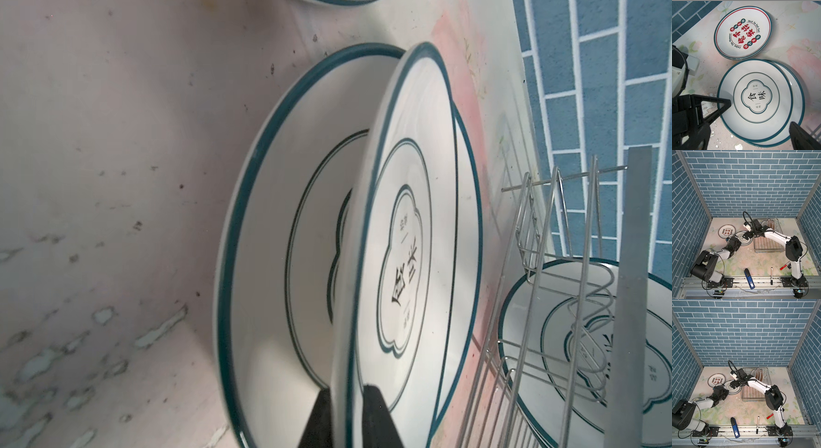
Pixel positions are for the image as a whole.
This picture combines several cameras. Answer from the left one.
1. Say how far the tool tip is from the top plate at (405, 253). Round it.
~8 cm
